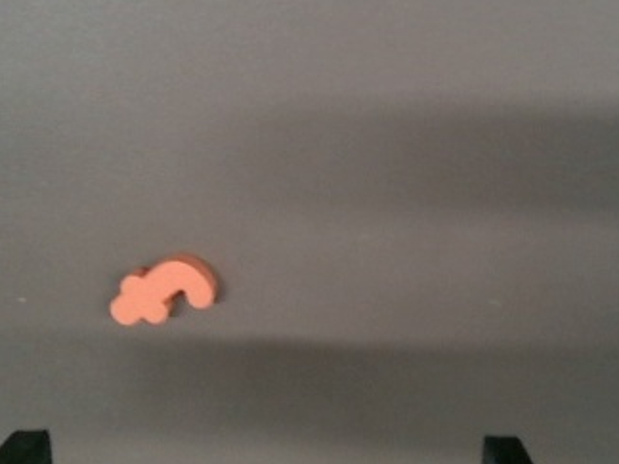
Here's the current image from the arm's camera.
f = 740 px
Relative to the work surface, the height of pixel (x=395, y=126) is 0.000 m.
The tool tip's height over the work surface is 0.066 m.
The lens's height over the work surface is 0.211 m.
